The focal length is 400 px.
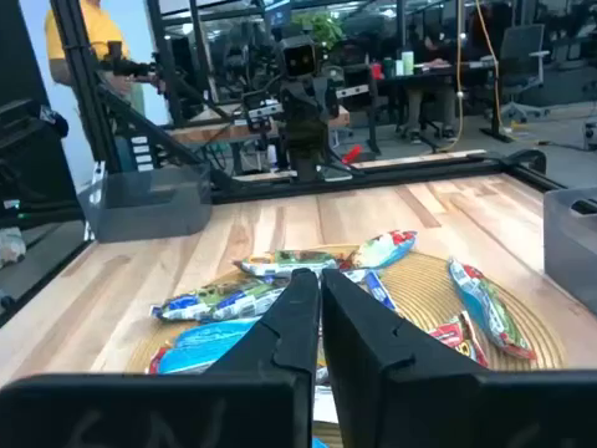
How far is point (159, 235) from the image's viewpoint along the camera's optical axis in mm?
635

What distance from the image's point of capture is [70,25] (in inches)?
25.11

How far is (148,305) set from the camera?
45.3cm

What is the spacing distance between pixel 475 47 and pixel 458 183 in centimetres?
450.4

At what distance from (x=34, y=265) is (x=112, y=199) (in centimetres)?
245.9

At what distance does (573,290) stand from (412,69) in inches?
163.78

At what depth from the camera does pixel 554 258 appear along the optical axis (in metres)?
0.411

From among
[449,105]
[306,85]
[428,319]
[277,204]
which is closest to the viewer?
[428,319]

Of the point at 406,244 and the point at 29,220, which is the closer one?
the point at 406,244

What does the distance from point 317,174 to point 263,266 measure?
13.38 inches

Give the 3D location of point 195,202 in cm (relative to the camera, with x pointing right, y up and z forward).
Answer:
(-16.1, 3.4, 63.2)

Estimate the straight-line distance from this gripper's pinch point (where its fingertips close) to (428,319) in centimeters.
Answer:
29.6

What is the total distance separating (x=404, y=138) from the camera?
492.1cm

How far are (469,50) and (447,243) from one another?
4.706 m

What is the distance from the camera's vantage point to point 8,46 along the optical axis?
2757 millimetres

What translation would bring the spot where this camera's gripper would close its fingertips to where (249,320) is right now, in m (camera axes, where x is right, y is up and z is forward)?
(-0.053, -0.071, 0.265)

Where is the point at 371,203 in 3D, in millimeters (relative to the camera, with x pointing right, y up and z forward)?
(120, 34, 679)

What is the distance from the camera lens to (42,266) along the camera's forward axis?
2637 mm

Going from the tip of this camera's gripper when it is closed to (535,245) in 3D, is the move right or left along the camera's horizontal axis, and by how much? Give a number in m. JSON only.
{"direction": "right", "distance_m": 0.274}

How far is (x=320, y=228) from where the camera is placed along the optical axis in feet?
1.991

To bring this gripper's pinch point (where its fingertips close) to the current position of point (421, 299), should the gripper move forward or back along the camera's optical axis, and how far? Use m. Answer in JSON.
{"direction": "forward", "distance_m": 0.297}

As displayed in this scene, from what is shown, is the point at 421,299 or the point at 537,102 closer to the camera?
the point at 421,299

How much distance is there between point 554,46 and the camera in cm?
459.7

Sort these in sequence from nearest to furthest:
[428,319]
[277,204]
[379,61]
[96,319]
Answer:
[428,319] < [96,319] < [277,204] < [379,61]

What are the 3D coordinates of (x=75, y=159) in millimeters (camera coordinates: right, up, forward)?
(-1937, 556, 3442)

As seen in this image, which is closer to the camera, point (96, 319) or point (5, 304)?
point (96, 319)

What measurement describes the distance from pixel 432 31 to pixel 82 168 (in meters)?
3.790
